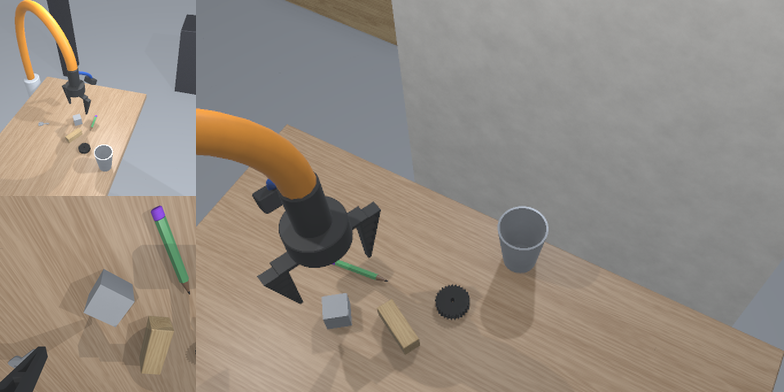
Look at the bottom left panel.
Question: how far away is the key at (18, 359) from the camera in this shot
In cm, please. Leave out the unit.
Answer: 26.8

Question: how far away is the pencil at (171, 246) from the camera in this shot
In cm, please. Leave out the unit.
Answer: 16.0

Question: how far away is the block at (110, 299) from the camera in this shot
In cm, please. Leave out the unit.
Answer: 16.6

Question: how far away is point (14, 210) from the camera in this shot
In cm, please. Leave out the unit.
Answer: 17.1

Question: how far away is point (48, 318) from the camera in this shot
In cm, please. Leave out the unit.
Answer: 22.9

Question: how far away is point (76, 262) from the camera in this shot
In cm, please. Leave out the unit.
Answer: 18.9

